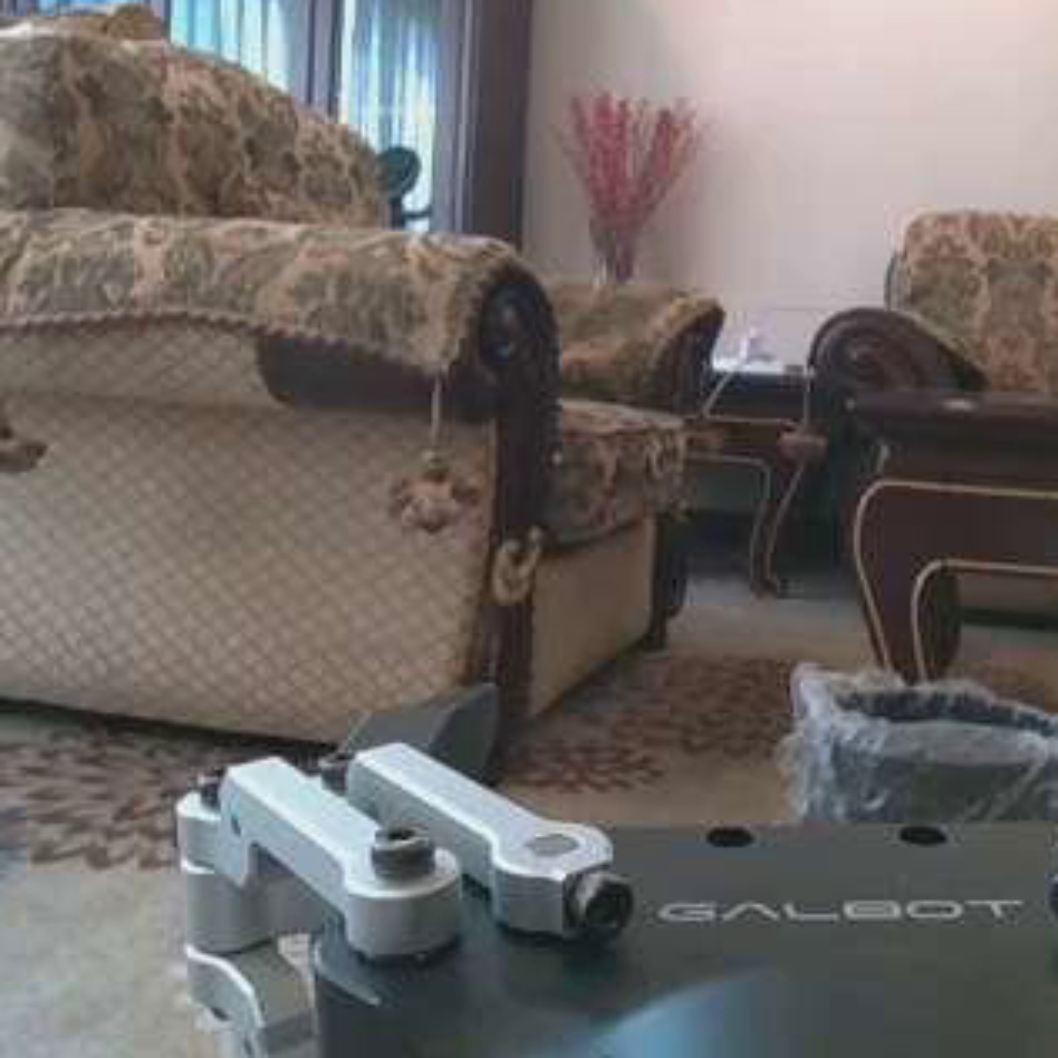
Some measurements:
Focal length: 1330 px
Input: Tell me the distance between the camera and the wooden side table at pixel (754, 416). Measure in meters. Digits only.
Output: 2.942
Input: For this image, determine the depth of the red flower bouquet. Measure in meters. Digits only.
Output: 3.658
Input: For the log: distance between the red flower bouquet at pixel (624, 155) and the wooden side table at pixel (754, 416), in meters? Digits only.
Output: 1.072
